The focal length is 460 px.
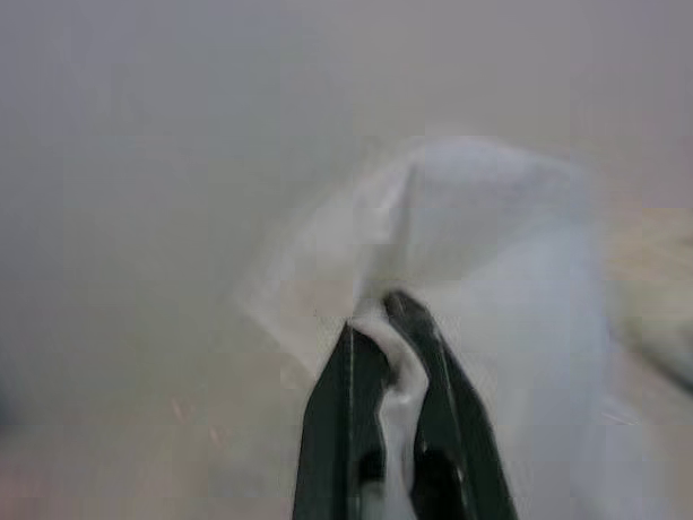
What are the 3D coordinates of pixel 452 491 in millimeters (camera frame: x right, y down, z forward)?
(15, 33, 66)

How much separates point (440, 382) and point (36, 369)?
1.037 meters

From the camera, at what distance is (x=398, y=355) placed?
77 millimetres

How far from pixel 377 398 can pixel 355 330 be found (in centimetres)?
1.1

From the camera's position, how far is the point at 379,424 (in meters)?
0.073

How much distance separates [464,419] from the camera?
0.233 feet

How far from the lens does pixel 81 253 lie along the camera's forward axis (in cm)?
85.0

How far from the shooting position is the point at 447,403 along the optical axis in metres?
0.075

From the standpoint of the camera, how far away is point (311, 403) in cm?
7.1

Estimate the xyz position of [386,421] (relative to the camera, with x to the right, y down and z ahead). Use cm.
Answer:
(0.6, 2.6, 7.3)

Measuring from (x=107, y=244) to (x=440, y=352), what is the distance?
0.902 metres

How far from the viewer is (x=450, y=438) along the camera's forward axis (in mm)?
71

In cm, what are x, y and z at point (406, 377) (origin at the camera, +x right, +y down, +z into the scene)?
(1.0, 1.9, 7.7)

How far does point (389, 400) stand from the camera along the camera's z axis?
7.6cm

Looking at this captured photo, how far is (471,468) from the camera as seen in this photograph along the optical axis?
0.220 feet
